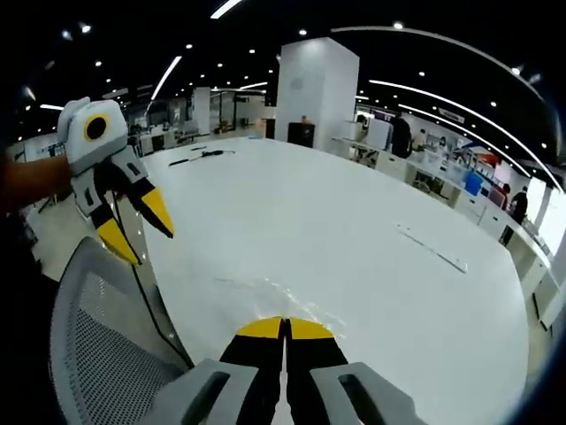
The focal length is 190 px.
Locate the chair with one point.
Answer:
[97, 345]

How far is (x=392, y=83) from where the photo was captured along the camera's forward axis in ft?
9.592

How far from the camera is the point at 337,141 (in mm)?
2615

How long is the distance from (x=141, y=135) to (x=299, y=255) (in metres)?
5.475

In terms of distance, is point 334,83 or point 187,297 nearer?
point 187,297

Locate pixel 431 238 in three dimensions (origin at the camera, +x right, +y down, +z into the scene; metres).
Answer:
(0.466, 0.036, 0.457)

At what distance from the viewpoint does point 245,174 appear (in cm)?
73.0

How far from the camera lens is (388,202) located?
0.640 metres

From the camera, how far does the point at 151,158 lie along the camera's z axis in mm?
999

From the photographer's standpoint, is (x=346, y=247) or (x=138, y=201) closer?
(x=138, y=201)

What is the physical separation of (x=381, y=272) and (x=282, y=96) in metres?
3.195

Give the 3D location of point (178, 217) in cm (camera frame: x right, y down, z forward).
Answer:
(-28.5, -2.7, 44.7)

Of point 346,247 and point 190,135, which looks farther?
point 190,135

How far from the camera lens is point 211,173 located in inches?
29.12

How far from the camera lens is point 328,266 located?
350 millimetres

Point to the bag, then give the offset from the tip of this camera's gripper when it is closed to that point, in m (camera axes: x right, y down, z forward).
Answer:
[276,299], offset (-0.023, 0.059, 0.153)

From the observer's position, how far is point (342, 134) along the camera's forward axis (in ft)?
7.781

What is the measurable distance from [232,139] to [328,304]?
5.443 feet

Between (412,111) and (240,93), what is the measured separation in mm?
5751
